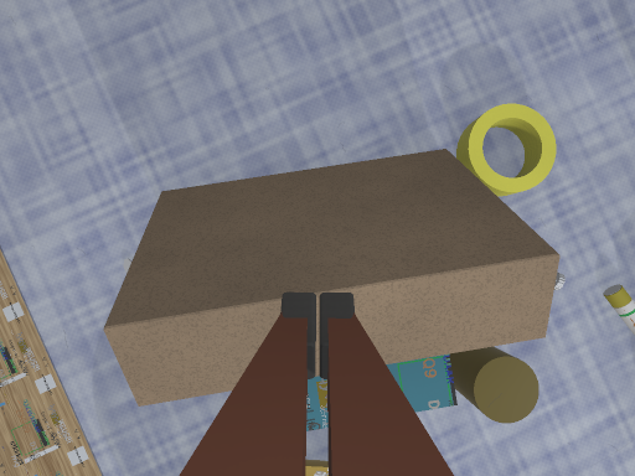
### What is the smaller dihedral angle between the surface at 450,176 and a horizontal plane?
58 deg

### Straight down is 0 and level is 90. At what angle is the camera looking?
3 deg

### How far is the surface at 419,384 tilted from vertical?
90 deg

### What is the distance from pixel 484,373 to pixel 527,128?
5.3 inches

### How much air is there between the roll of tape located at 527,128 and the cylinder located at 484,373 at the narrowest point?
3.1 inches

